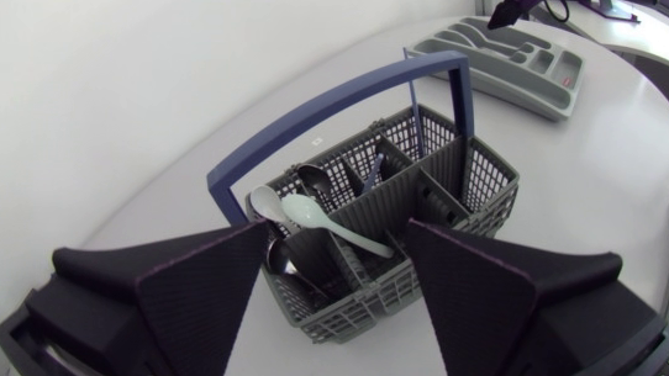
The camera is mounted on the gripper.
Camera-to-surface at 220,350 range?
(A) 1.5 cm
(B) 6.9 cm
(C) 3.3 cm
(D) 0.7 cm
-> (B) 6.9 cm
Camera-to-surface at 322,175 range?
(A) 3.9 cm
(B) 14.4 cm
(C) 7.5 cm
(D) 27.9 cm
-> (D) 27.9 cm
Camera-to-pale plastic spoon at 326,224 range?
(A) 15.2 cm
(B) 22.9 cm
-> (B) 22.9 cm
Camera-to-surface at 295,24 range?
(A) 208.2 cm
(B) 113.9 cm
(C) 62.3 cm
(D) 380.5 cm
-> (C) 62.3 cm
